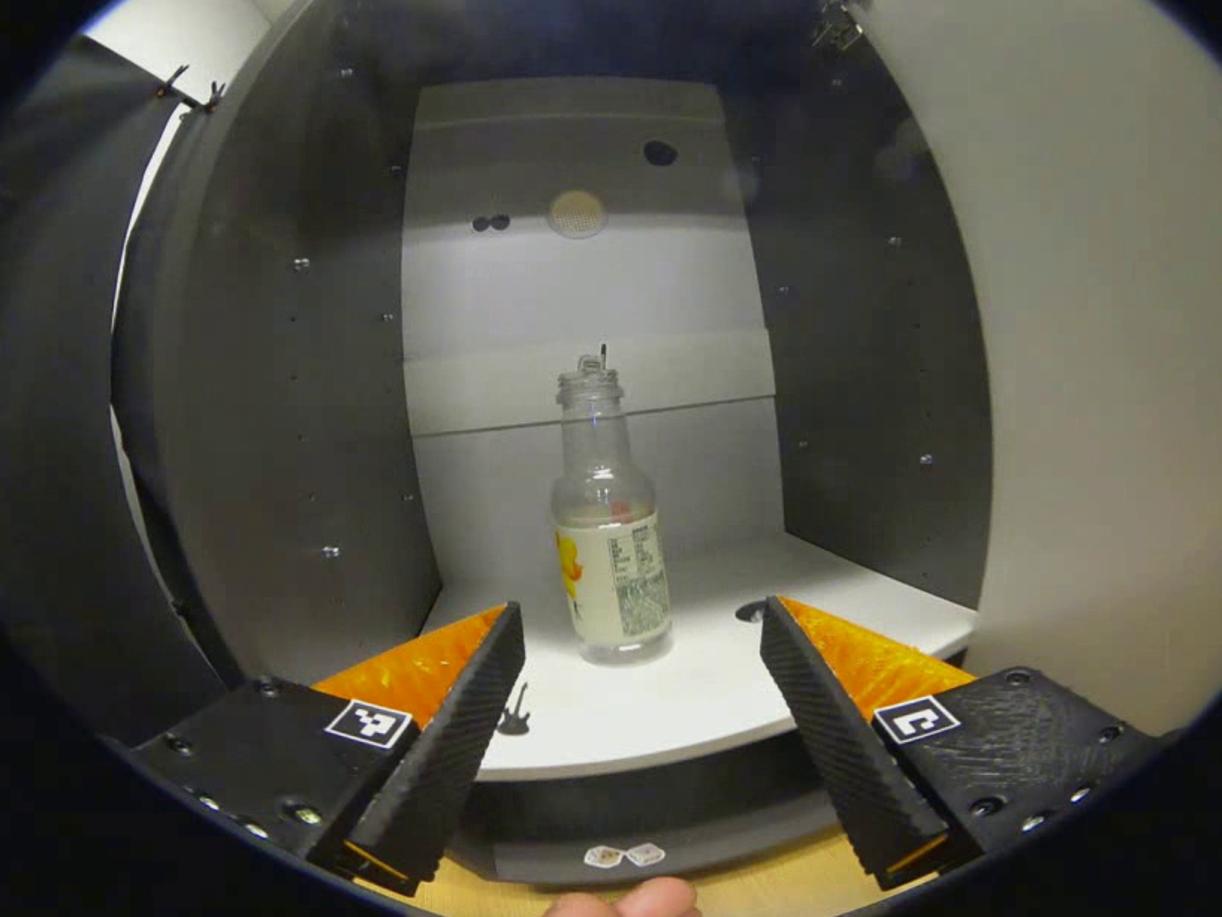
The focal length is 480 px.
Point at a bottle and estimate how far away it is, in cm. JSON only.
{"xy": [613, 575], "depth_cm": 23.2}
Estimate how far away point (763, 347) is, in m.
0.428
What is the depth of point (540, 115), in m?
0.403
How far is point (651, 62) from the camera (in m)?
0.391
